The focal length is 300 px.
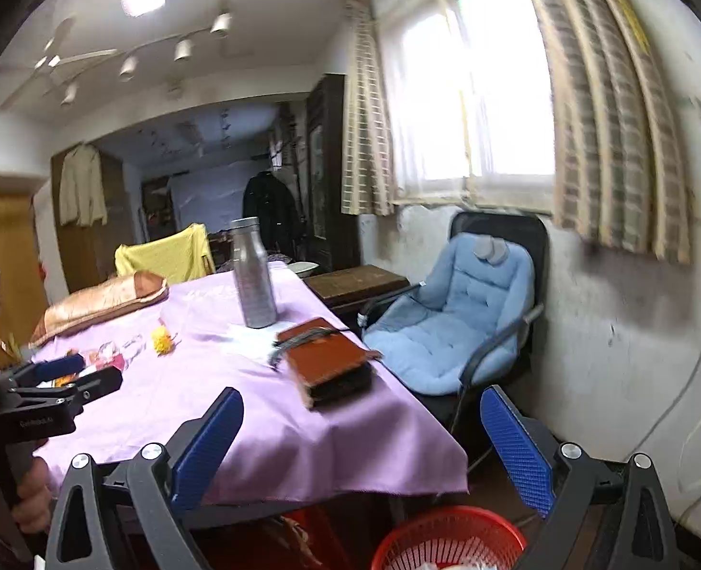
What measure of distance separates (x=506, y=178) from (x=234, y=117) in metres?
3.872

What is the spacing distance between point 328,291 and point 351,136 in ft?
2.906

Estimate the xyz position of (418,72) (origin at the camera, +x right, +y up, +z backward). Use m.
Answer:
(0.342, 1.139, -1.239)

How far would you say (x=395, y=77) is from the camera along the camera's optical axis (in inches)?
54.67

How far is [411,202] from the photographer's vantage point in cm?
147.8

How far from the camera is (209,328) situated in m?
0.568

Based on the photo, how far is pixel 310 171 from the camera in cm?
235.2

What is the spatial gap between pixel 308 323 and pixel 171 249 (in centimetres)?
142.3

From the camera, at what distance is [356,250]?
7.303 ft

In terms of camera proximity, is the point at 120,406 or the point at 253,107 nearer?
the point at 120,406

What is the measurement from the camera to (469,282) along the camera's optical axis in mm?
1036

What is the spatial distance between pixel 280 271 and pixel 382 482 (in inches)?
31.21

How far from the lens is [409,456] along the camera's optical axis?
0.279 m

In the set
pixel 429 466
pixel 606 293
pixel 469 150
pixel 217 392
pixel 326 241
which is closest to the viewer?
pixel 429 466

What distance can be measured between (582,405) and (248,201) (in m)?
2.981

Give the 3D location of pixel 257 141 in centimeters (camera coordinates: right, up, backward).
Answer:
(-171.6, 265.2, -477.6)

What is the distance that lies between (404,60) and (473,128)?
0.753 meters

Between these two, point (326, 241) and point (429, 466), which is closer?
point (429, 466)

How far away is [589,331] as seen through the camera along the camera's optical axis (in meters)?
0.694

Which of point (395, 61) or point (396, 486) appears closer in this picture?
point (396, 486)

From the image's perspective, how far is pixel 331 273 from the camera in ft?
6.490

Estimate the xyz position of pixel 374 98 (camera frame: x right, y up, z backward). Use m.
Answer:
(0.120, 1.033, -1.388)

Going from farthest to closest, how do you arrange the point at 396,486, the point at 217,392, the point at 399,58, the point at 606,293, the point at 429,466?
the point at 399,58 > the point at 606,293 > the point at 217,392 > the point at 429,466 > the point at 396,486
